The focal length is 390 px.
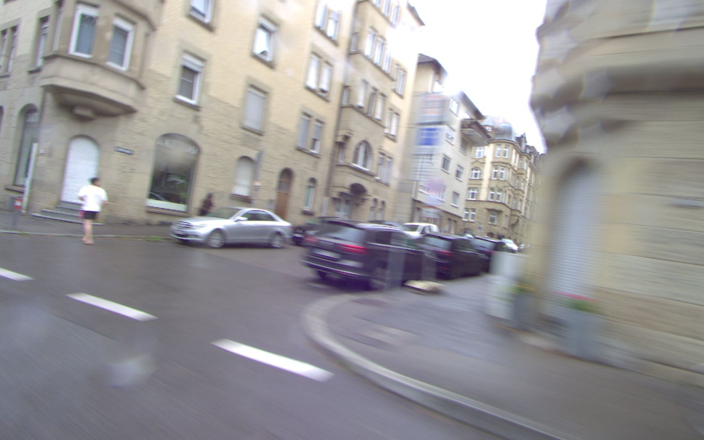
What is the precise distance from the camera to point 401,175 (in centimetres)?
3493

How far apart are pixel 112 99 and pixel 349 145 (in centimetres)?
1363

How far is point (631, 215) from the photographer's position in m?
4.96

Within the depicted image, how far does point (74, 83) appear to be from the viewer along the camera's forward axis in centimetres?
1317

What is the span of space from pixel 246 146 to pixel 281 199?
3752 millimetres

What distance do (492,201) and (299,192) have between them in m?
42.9

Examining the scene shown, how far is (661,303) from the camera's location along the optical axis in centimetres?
469

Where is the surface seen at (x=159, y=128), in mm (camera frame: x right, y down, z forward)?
(-7667, -3492, 15709)

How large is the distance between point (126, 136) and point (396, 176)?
20536mm

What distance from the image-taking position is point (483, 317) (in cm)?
724

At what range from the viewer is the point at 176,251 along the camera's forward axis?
11672mm

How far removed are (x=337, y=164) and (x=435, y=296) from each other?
55.8 ft

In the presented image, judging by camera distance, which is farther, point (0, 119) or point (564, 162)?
point (0, 119)

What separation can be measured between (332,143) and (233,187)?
7.88 metres

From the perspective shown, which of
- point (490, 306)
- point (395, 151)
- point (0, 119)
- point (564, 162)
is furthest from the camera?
point (395, 151)

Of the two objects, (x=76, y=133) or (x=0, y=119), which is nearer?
(x=76, y=133)

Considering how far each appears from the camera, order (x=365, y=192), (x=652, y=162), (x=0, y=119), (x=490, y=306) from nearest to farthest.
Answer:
(x=652, y=162), (x=490, y=306), (x=0, y=119), (x=365, y=192)

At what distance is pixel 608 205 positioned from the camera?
17.4 feet

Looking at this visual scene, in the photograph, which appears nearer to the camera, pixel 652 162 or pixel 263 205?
pixel 652 162

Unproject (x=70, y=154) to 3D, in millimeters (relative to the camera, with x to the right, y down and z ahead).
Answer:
(-10261, -2283, 14434)

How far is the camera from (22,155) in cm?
1628

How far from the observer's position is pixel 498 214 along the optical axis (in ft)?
193

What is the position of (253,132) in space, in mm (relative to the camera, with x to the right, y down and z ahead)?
(-4857, -4163, 19353)
